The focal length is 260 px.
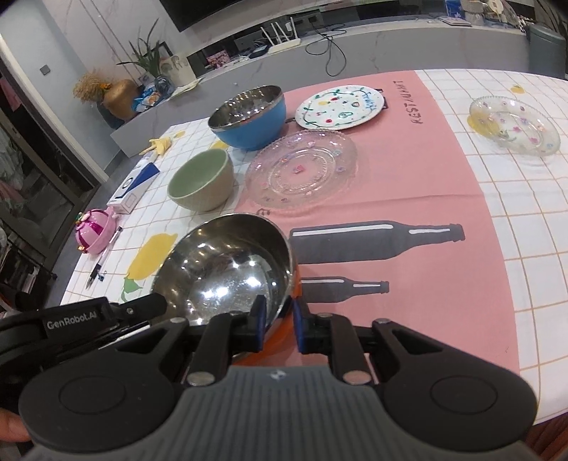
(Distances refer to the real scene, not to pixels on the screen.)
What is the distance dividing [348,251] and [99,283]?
0.391 meters

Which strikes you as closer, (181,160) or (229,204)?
(229,204)

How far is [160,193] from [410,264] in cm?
42.0

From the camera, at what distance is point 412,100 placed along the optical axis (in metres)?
0.335

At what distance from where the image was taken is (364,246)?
231 mm

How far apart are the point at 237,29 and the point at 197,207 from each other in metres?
1.581

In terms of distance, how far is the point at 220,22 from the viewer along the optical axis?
4.005ft

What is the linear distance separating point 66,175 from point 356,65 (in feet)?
8.440

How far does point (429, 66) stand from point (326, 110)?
1.183m

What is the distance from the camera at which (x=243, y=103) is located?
39.5 cm

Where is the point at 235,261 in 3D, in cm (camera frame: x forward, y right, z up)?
(19.8, -3.3, -1.7)

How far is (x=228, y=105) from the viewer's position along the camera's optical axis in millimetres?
395

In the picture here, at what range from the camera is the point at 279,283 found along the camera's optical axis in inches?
6.81

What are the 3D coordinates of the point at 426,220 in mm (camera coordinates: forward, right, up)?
(220, 135, 17)

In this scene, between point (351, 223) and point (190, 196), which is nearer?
point (351, 223)

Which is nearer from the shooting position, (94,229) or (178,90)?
(94,229)

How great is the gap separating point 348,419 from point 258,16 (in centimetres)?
177.8

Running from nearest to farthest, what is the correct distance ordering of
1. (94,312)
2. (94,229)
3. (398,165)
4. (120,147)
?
1. (94,312)
2. (398,165)
3. (94,229)
4. (120,147)

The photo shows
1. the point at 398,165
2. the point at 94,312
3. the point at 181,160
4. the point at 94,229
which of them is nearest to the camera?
the point at 94,312

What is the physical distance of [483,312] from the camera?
0.505 ft

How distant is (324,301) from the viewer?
216 millimetres

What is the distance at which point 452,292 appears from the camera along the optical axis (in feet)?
0.574

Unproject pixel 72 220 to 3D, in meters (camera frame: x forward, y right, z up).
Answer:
(1.773, -1.792, 0.160)
